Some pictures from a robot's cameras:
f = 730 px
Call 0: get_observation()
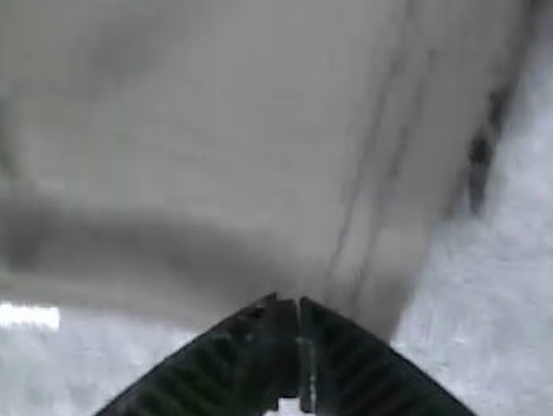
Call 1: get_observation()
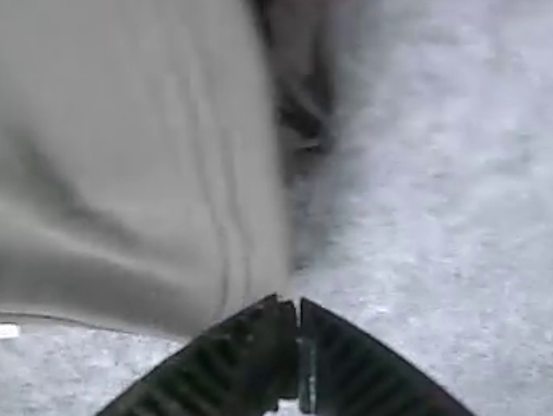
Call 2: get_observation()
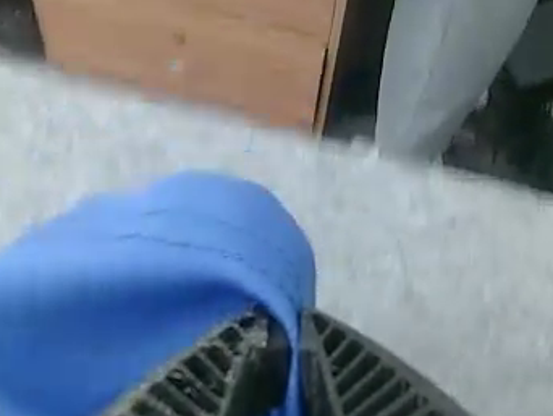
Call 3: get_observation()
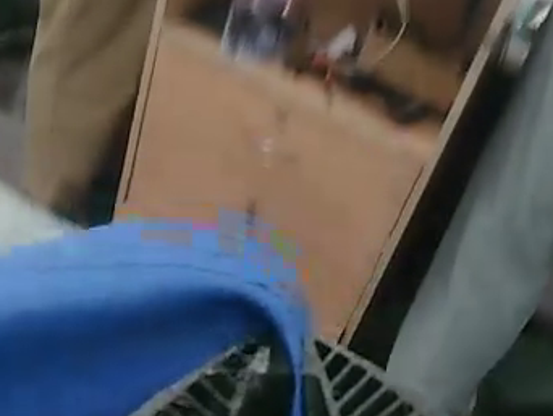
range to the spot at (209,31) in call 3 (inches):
47.9
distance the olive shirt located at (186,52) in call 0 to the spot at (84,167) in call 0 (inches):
1.5
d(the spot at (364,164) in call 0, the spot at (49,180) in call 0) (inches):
2.9
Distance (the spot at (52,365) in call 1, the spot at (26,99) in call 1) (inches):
3.9
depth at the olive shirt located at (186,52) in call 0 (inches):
6.0
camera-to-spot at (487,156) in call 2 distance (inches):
48.8
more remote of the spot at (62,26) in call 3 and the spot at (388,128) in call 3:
spot at (62,26) in call 3
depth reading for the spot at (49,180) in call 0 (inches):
6.9
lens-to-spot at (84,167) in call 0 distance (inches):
6.8
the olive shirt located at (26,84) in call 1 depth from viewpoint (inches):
7.0
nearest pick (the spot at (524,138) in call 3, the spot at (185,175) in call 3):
spot at (524,138) in call 3
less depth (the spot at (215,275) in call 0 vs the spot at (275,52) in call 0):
spot at (275,52) in call 0
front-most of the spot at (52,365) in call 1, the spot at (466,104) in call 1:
spot at (466,104) in call 1
